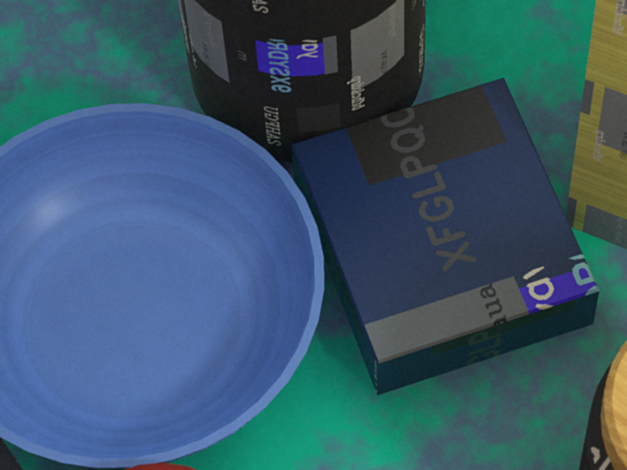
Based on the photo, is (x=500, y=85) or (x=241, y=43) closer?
(x=241, y=43)

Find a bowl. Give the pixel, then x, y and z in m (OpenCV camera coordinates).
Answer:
(147,284), at (-0.055, 0.016, 0.748)

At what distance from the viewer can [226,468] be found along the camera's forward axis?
0.722 m

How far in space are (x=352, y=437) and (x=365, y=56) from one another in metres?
0.122

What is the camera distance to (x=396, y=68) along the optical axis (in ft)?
2.415

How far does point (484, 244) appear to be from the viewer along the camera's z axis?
72.5cm

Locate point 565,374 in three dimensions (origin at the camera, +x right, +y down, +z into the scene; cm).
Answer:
(8.2, 4.5, 73.2)

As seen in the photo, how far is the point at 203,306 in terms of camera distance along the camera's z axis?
29.26 inches

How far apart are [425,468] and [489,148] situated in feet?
0.352

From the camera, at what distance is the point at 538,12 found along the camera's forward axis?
2.610 feet

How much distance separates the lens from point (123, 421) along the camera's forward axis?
724 mm

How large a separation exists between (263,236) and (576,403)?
11.5 cm

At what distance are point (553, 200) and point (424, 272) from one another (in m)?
0.049

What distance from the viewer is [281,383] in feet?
2.287

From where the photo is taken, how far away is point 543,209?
28.73 inches

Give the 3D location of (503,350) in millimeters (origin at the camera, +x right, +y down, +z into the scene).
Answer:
(62, 37, 733)
